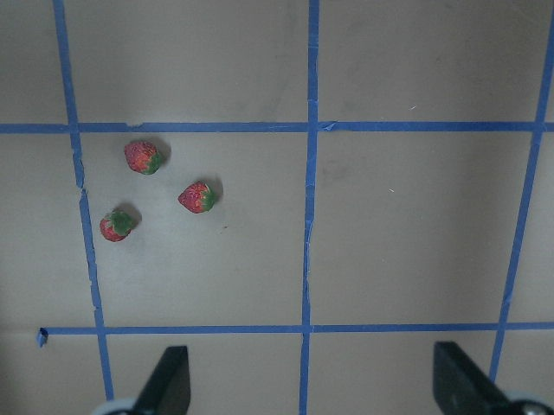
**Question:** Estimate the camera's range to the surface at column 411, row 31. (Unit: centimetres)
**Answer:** Around 38.6 centimetres.

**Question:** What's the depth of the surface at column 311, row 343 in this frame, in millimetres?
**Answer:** Around 483 millimetres.

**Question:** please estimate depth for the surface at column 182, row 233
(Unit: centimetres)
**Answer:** Around 44.1 centimetres.

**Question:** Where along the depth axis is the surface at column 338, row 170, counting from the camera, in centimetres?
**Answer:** Around 42.3 centimetres.

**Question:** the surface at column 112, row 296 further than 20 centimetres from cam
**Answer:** Yes.

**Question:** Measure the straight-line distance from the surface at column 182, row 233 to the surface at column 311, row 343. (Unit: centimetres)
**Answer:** Around 20.2 centimetres.

